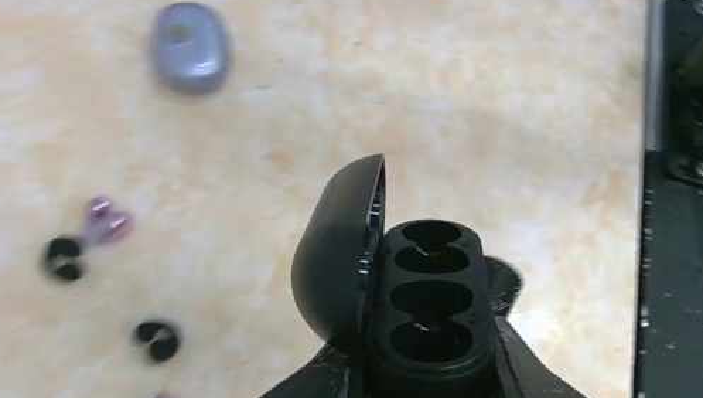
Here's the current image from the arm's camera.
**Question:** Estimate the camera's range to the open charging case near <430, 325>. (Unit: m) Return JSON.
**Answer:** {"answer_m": 0.108}

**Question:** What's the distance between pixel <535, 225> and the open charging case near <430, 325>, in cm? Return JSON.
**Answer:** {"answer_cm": 35.7}

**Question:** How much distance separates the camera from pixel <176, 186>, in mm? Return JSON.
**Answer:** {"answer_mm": 412}

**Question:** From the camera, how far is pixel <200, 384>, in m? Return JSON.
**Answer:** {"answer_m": 0.364}

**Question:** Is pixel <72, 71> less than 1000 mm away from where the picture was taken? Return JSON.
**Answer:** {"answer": true}

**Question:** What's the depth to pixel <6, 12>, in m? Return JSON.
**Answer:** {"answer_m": 0.442}

